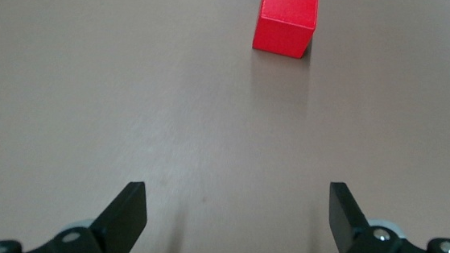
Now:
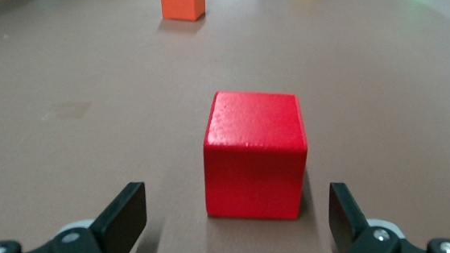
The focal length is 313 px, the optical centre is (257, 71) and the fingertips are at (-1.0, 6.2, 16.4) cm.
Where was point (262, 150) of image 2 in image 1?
[290, 24]
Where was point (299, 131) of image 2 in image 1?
[313, 16]
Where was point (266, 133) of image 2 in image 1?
[294, 14]
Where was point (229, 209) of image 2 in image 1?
[265, 47]
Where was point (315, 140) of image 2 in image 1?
[322, 13]
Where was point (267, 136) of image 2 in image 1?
[294, 16]
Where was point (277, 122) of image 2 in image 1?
[302, 8]
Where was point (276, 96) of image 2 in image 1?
out of view
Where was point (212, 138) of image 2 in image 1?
[263, 11]
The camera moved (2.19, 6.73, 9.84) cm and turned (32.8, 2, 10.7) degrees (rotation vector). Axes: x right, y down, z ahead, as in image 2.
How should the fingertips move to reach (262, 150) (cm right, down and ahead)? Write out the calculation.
Same point in image 1: (290, 24)
Lens distortion: small
Corrected for the turn = (290, 24) rotated by (-32.8, -2, -10.7) degrees = (289, 206)
Shift in y = 206 - 150 = 56 px
Pixels from centre = 206 - 71 = 135 px
Depth = (focal length × move down - pixels from centre × move ahead) / shift = (313 × 6.73 - 135 × 9.84) / 56 = (2106.49 - 1328.4) / 56 = 778.09 / 56 = 13.9 cm
Right of the camera = (x - centre x) × depth / focal length = (262 - 257) × 13.9 / 313 = 0.2 cm
Down from the camera = (y - centre y) × depth / focal length = (150 - 71) × 13.9 / 313 = 3.5 cm
From the fingertips = (right, down, depth) - fingertips = (0.2, 3.5, 13.9) - (-1.0, 6.2, 16.4) = (1.2, -2.7, -2.5) cm
Is that point where the fingertips would close? no
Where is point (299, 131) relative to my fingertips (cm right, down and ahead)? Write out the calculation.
Same point in image 1: (313, 16)
Lens distortion: small
Corrected for the turn = (313, 16) rotated by (-32.8, -2, -10.7) degrees = (310, 192)
Shift in y = 192 - 131 = 61 px
Pixels from centre = 192 - 71 = 121 px
Depth = (focal length × move down - pixels from centre × move ahead) / shift = (313 × 6.73 - 121 × 9.84) / 61 = (2106.49 - 1190.64) / 61 = 915.85 / 61 = 15.0 cm
Right of the camera = (x - centre x) × depth / focal length = (299 - 257) × 15.0 / 313 = 2.0 cm
Down from the camera = (y - centre y) × depth / focal length = (131 - 71) × 15.0 / 313 = 2.9 cm
From the fingertips = (right, down, depth) - fingertips = (2.0, 2.9, 15.0) - (-1.0, 6.2, 16.4) = (3.0, -3.3, -1.4) cm
Is that point where the fingertips would close? no
